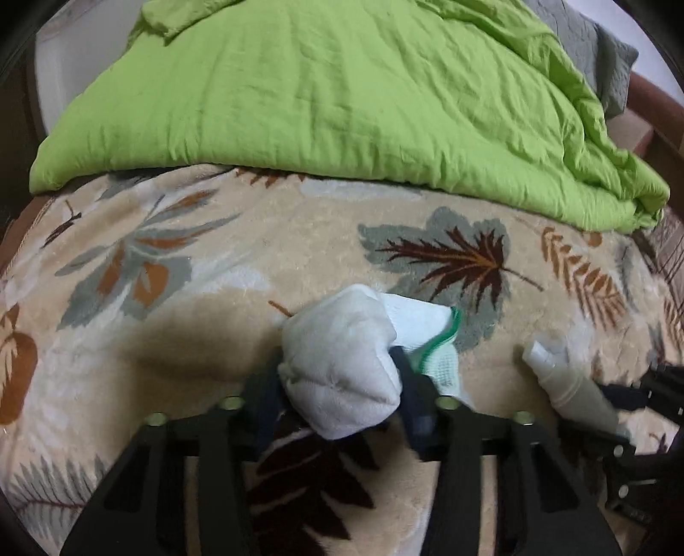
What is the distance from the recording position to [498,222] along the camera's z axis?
8.89 inches

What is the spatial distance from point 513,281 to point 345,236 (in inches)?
5.44

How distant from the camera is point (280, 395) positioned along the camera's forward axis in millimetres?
91

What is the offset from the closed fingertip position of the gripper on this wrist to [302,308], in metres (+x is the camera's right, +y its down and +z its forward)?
(-0.021, -0.022, 0.013)

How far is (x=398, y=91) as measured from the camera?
220 mm

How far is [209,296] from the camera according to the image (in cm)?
12.7

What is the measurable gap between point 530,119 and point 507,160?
152mm

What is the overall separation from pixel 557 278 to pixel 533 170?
0.161 meters

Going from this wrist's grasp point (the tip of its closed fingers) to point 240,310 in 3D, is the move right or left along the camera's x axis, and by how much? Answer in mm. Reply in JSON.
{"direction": "left", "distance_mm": 52}

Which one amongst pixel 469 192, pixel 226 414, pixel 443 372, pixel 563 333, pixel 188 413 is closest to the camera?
pixel 226 414

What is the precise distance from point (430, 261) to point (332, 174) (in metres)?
0.125

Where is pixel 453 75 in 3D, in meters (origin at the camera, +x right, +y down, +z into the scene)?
(0.145, -0.268, 0.233)

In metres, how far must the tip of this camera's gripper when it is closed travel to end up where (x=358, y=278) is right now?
0.053

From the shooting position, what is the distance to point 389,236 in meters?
0.196

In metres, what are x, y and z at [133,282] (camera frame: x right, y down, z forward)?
(-0.139, -0.002, 0.136)

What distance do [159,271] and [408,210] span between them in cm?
20.4

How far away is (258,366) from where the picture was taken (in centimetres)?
11.7

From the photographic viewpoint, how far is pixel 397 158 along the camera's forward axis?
0.221m

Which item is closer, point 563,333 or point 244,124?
point 563,333

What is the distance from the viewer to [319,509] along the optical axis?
8.1cm

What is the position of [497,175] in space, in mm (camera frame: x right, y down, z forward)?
(172, -120, 234)

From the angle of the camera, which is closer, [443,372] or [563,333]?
[443,372]

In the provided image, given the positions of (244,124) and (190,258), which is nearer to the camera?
(190,258)

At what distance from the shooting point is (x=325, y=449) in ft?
0.326

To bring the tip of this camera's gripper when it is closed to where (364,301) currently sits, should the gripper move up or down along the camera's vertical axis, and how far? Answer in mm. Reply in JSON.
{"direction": "up", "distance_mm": 28}

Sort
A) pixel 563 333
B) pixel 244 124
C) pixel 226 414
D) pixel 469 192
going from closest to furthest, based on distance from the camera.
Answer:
1. pixel 226 414
2. pixel 563 333
3. pixel 244 124
4. pixel 469 192

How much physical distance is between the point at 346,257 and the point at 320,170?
0.106 meters
